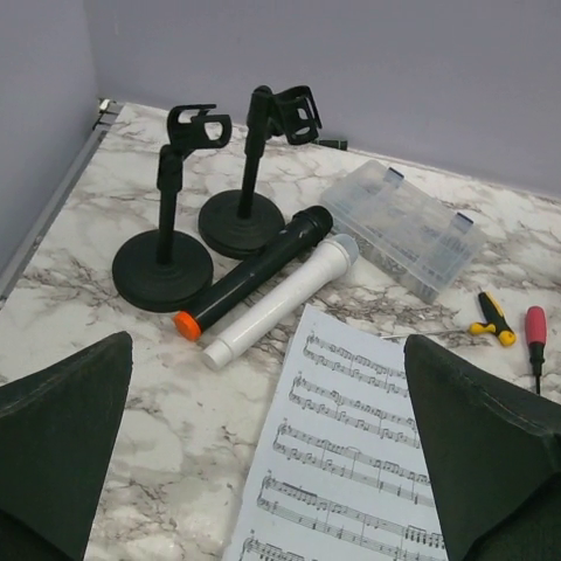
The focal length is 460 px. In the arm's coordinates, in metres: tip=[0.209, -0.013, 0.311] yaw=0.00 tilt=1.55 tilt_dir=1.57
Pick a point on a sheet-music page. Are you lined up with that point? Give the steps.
Sheet-music page: at (338, 490)
Going straight down, the gripper lands at: (214, 530)
Gap right in the image ~ 0.109 m
Gap up in the image ~ 0.038 m
Image right, in the arm's axes = (cos(yaw), sin(yaw)) = (cos(0.00), sin(0.00)) = (1.000, 0.000)
Image up, in the arm's axes = (-sin(yaw), cos(yaw)) = (0.000, 1.000)
Move = gap right * image right + gap up * image up = 0.109 * (1.000, 0.000) + 0.038 * (0.000, 1.000) = (0.109, 0.038) m
New position = tip + move = (0.209, -0.013) + (0.109, 0.038) = (0.318, 0.025) m
Length of the move = sqrt(0.109**2 + 0.038**2) = 0.115 m
Lined up (within 0.02 m)? 0.115 >= 0.02, so no
